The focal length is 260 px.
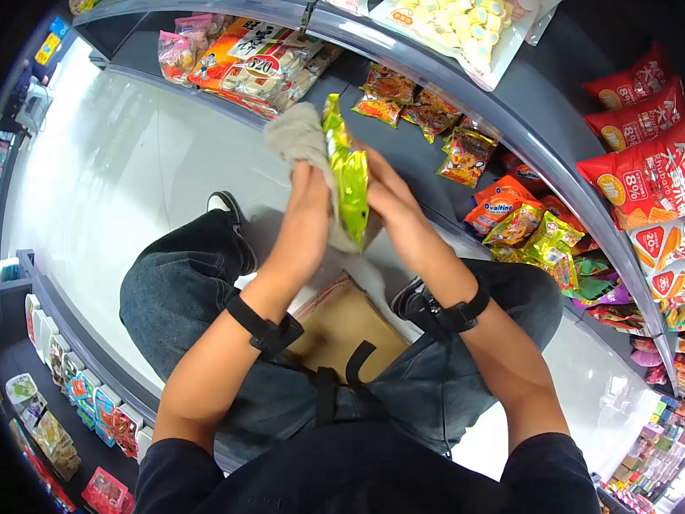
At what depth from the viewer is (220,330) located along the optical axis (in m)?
0.246

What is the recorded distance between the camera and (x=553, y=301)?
0.285 meters

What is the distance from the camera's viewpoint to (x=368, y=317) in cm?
50.8

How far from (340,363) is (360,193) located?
0.395 metres

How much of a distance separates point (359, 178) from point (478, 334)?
214 millimetres

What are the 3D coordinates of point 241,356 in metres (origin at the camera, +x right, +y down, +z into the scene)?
(-0.110, 0.105, 0.253)

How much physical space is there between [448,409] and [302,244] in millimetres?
343

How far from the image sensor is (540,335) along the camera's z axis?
286 millimetres

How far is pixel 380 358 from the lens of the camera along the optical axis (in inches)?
20.33

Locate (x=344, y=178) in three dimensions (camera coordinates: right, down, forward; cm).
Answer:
(0.1, -7.3, 23.6)

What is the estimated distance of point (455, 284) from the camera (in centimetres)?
26.3

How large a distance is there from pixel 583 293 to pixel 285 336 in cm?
79.9

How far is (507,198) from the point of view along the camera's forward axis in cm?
49.7

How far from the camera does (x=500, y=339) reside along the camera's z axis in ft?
0.819

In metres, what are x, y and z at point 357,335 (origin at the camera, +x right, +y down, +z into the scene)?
(0.028, 0.159, 0.513)

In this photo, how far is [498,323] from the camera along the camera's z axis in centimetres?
25.2
